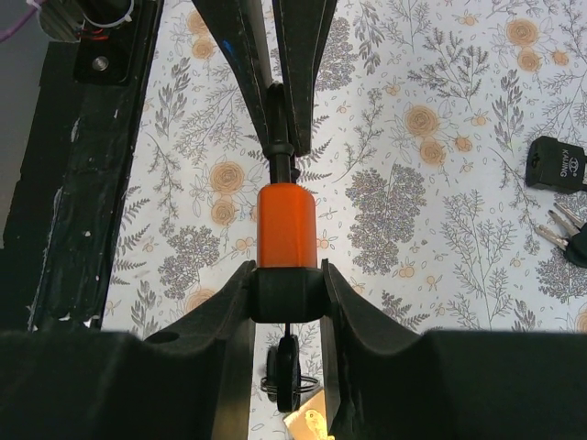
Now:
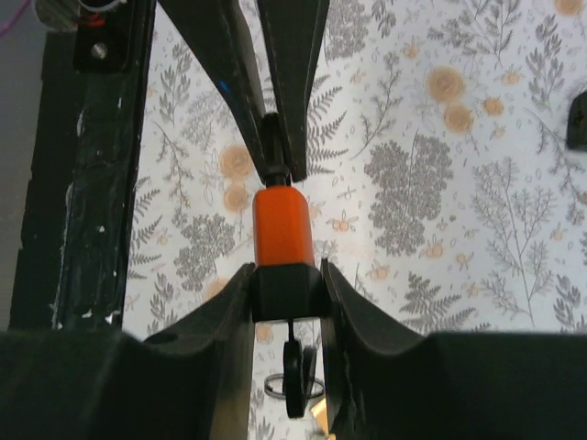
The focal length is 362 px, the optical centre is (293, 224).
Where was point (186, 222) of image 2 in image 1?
[173, 232]
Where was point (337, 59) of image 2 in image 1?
[326, 90]
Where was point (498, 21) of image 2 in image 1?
[469, 70]
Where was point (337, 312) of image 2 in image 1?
on the gripper
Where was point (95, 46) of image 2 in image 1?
[97, 59]
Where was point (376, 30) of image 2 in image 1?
[362, 68]
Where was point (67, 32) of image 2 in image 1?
[69, 43]
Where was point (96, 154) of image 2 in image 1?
[88, 161]
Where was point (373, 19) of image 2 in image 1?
[360, 58]
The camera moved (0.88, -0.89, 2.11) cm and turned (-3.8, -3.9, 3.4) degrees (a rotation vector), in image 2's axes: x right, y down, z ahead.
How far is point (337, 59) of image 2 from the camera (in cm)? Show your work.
In image 1: (326, 90)
Lens distortion: small
Corrected for the turn = (326, 90) rotated by (3.8, 3.9, -3.4) degrees = (343, 58)
Disparity in x = 343 - 337 = 6 px, too small to triangulate
Estimated depth ≈ 40.0 cm
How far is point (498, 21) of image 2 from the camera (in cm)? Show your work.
In image 1: (469, 70)
Lens distortion: small
Corrected for the turn = (469, 70) rotated by (3.8, 3.9, -3.4) degrees = (496, 23)
Disparity in x = 496 - 498 = -2 px, too small to triangulate
Estimated depth ≈ 38.8 cm
